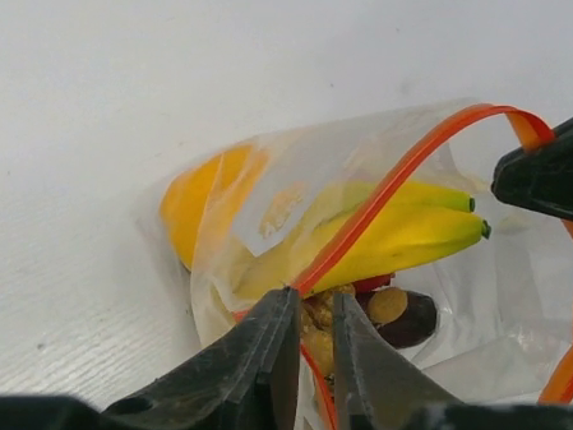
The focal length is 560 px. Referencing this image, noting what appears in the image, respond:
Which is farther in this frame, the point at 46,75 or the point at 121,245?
the point at 46,75

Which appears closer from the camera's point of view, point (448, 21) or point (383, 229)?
point (383, 229)

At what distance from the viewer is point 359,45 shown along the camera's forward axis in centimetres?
50.2

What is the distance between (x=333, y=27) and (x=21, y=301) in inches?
13.29

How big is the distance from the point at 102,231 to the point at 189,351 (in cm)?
9.9

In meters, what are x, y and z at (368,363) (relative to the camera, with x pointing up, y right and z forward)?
(-0.025, 0.014, 0.090)

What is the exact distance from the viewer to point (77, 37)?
0.428m

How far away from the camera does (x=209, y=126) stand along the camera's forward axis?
431 mm

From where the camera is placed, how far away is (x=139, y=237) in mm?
386

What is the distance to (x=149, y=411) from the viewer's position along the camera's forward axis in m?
0.070

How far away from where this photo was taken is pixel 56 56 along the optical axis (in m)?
0.417

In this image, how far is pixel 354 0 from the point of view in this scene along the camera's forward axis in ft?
1.707

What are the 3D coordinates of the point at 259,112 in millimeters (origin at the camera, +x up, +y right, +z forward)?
(81, -20, 448)

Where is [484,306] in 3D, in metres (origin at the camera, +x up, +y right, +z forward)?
(-0.074, 0.160, 0.434)

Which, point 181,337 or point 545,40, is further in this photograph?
point 545,40

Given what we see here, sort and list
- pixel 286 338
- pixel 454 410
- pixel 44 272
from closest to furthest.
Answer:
pixel 454 410 < pixel 286 338 < pixel 44 272

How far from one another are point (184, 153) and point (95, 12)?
0.434 feet

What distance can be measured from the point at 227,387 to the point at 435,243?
18.4cm

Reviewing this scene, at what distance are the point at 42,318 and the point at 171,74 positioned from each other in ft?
0.664

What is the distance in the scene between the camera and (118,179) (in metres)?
0.397

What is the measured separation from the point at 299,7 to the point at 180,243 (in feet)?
0.856

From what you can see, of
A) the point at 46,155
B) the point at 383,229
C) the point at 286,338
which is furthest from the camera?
the point at 46,155

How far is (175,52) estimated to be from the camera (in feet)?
1.465
